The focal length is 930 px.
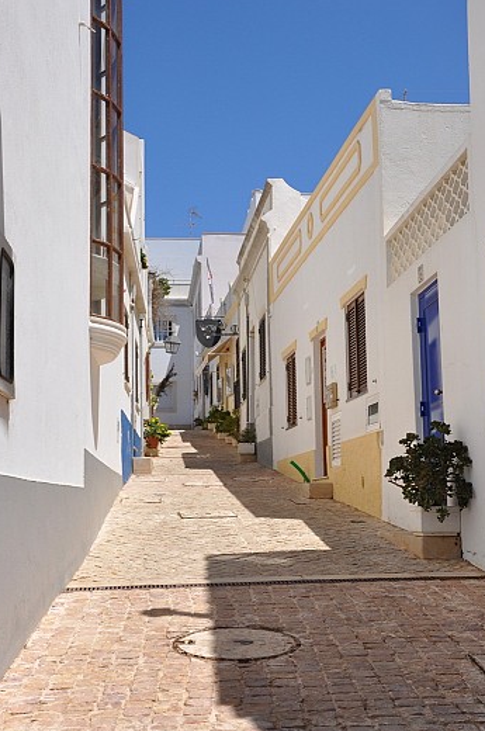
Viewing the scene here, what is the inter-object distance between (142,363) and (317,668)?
18.1 m

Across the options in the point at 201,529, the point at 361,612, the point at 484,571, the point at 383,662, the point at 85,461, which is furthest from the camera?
the point at 201,529

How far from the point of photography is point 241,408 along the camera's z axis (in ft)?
85.5

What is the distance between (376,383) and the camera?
11.4 metres

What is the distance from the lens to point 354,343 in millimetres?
12602

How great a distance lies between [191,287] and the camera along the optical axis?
42.1 meters

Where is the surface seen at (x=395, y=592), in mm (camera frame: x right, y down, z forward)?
(1202, 1781, 7235)

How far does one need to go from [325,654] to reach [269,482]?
37.2 ft

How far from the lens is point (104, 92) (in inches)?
406

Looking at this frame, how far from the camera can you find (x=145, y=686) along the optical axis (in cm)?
501

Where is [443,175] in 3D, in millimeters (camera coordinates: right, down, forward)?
(1884, -1785, 8738)

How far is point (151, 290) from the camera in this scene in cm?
2828

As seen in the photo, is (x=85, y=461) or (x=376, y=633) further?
(x=85, y=461)

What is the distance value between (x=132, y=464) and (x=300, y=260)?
200 inches

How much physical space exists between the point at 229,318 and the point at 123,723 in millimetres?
25426

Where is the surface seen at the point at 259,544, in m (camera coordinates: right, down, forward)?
(0.18, 1.89, 9.76)

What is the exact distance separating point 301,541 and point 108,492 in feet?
10.3

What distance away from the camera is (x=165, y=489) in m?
15.2

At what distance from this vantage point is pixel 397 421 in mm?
10417

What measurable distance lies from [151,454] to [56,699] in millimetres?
17692

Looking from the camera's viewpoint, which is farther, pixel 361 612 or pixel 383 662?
pixel 361 612

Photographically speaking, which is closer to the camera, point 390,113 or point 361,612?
point 361,612

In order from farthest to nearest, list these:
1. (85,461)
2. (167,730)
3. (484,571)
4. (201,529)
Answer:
(201,529)
(85,461)
(484,571)
(167,730)
